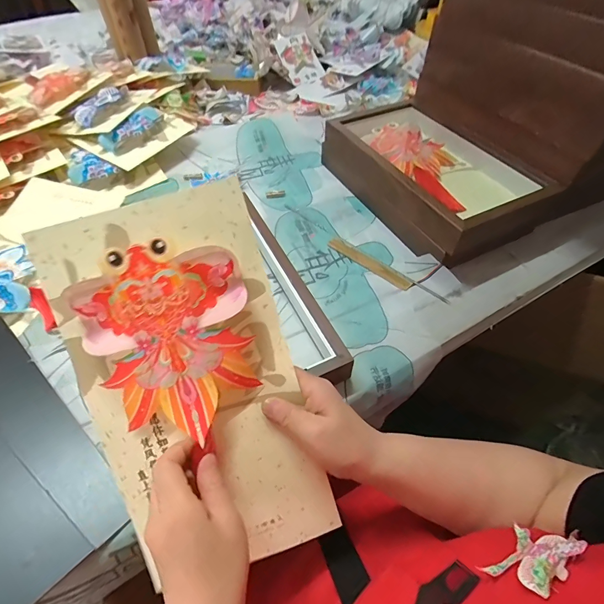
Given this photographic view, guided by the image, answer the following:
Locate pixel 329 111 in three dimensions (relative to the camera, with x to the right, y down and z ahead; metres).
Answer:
(0.068, -0.474, 0.875)

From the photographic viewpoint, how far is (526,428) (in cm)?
110.3

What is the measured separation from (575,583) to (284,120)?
907 millimetres

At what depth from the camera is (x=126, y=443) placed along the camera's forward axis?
0.972ft

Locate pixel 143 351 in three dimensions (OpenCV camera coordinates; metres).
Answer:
(-0.123, 0.039, 0.273)

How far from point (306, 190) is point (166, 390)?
491mm

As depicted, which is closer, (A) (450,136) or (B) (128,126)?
(A) (450,136)

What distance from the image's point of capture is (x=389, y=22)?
43.77 inches

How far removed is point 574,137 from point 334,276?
0.46m

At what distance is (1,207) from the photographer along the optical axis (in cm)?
62.2

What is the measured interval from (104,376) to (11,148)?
0.63 metres

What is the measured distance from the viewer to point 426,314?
1.576 feet

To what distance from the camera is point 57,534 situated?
1.071 ft

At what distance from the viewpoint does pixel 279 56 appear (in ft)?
3.31

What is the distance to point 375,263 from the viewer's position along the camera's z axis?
54.0 centimetres

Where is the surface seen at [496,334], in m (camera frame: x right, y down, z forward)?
(0.429, 0.072, 0.776)

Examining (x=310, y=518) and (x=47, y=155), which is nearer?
(x=310, y=518)

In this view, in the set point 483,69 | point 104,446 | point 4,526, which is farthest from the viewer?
point 483,69

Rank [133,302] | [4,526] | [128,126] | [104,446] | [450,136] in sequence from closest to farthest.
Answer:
1. [133,302]
2. [104,446]
3. [4,526]
4. [450,136]
5. [128,126]

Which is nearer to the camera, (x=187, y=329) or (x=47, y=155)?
(x=187, y=329)

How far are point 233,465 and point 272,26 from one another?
1.28 m

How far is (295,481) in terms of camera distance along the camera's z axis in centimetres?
31.6

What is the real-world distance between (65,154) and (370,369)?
723 mm
